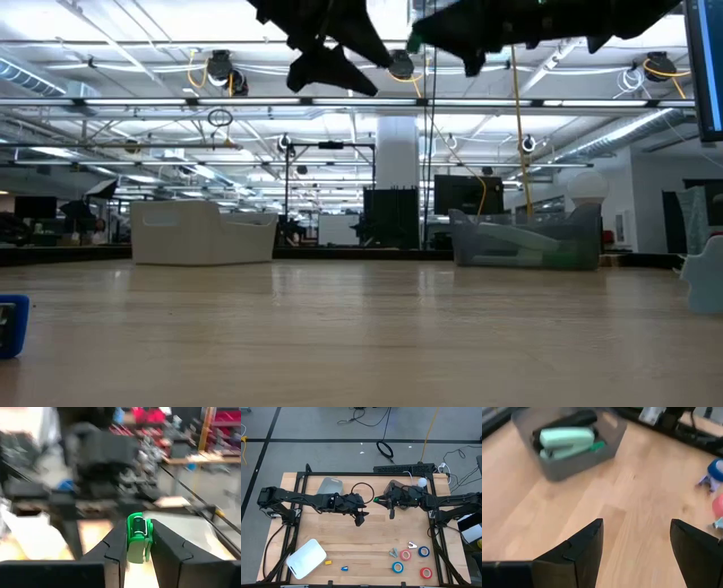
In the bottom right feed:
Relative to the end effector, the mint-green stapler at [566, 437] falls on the left.
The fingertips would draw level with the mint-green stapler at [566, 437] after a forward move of 266 mm.
